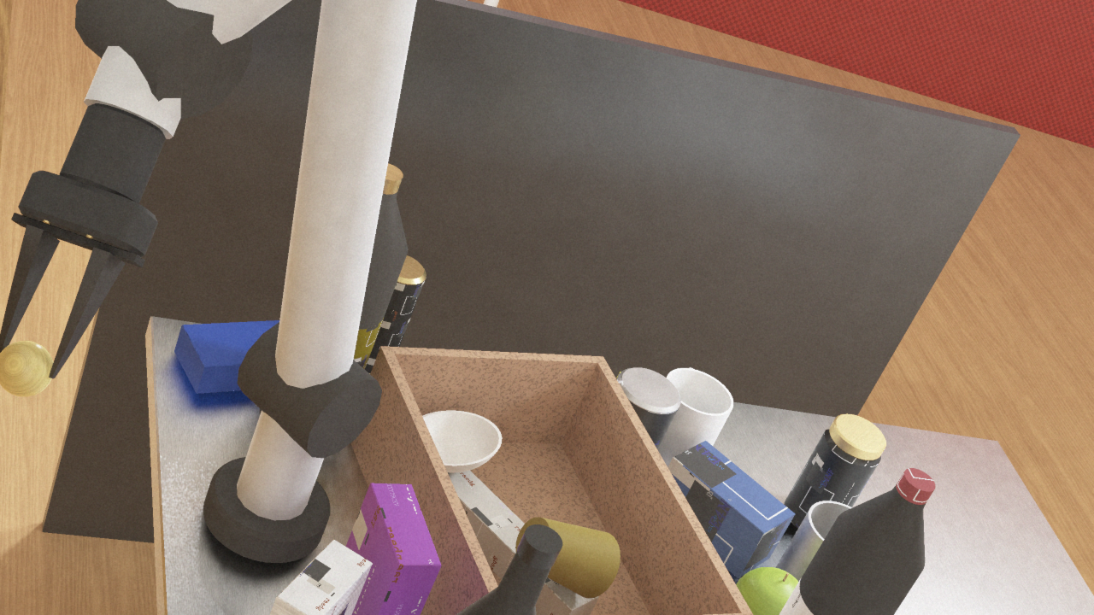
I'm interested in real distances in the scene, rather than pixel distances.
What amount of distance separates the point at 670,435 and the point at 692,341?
524 millimetres

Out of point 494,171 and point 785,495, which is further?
point 494,171

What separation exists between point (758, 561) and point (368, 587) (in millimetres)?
545

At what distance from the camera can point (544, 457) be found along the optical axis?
183.3cm

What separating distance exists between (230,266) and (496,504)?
62.5 cm

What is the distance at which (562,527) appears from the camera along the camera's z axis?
1563 mm

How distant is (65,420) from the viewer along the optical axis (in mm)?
2535

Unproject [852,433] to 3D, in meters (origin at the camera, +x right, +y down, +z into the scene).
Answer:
(0.333, 0.137, 1.837)

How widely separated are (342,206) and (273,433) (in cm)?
27.9

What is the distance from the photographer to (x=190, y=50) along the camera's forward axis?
1.196 m

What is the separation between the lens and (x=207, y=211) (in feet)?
6.813

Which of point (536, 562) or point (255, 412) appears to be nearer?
point (536, 562)

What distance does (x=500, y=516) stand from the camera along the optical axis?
1.667 meters

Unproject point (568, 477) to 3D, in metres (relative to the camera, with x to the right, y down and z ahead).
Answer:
(0.023, 0.184, 1.818)

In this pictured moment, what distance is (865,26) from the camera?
15.529 ft

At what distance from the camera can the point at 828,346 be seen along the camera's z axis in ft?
8.004

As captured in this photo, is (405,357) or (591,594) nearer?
(591,594)
